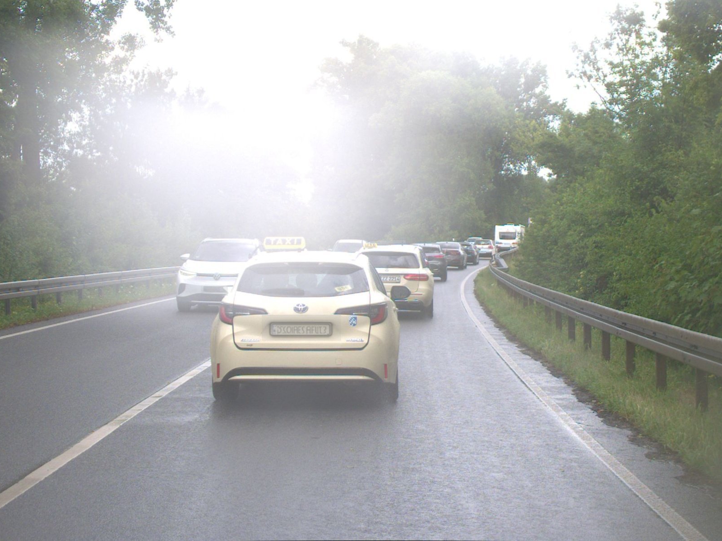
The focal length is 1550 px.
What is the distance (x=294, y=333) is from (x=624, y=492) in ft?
15.3

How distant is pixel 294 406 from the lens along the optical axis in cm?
1395

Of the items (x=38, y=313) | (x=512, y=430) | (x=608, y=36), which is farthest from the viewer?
(x=608, y=36)

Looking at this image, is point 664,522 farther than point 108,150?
No

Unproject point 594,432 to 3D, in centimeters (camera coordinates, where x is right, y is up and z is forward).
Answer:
(190, -131, 1258)

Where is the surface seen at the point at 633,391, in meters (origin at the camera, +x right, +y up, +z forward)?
(2.65, -1.17, 15.04)

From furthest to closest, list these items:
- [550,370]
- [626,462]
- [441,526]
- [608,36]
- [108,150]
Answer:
[108,150], [608,36], [550,370], [626,462], [441,526]

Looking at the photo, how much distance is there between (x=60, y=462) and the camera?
1061 cm

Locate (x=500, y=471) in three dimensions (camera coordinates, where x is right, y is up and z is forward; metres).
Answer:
(0.93, -1.34, 10.33)

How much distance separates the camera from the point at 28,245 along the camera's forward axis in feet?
127

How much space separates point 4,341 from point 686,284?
10363mm

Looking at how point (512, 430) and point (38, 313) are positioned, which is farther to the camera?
point (38, 313)

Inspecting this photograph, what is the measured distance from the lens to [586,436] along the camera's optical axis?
1230 cm

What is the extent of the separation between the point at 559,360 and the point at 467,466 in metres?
9.46

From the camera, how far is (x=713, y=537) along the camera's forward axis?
8085mm

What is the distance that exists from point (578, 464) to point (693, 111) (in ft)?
58.8

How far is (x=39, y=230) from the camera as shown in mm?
41118

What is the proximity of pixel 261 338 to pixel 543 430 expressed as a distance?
257 cm

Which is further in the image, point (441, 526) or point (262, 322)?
point (262, 322)

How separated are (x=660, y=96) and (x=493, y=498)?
65.5 ft

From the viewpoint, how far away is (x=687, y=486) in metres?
9.78

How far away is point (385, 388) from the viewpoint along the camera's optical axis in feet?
44.7

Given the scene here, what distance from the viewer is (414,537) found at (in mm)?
8099
